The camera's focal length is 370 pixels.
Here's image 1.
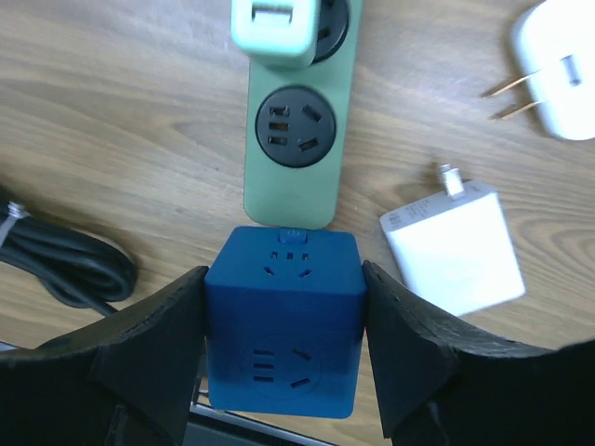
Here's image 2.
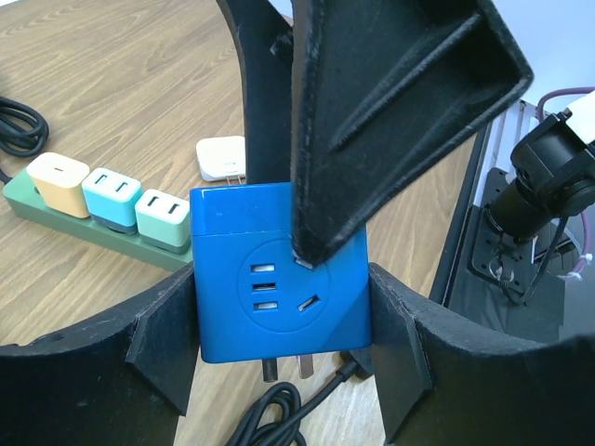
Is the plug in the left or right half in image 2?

Left.

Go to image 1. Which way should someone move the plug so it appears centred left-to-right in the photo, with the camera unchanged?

Left.

